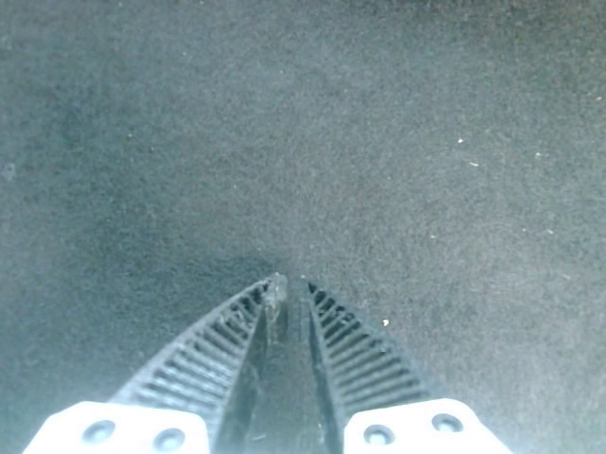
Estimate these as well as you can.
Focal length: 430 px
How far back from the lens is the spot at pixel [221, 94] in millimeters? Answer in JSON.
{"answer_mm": 161}

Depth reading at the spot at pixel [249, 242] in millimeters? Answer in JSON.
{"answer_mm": 153}

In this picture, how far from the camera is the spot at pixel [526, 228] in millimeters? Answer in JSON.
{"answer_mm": 147}

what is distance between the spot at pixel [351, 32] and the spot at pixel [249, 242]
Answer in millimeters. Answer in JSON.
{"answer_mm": 88}

